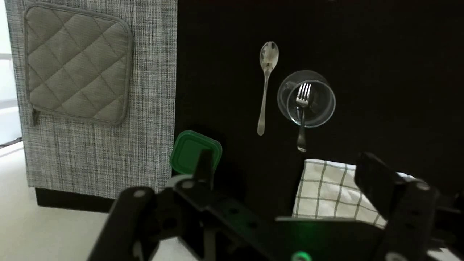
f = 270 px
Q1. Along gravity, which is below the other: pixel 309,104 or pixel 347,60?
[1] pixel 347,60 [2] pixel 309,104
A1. [1]

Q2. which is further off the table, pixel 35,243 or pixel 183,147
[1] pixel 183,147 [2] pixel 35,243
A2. [2]

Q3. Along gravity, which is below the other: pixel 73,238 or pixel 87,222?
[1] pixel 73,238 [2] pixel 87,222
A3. [2]

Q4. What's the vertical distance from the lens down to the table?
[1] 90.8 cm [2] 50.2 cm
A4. [2]

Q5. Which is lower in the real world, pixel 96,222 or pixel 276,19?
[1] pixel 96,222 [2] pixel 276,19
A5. [2]

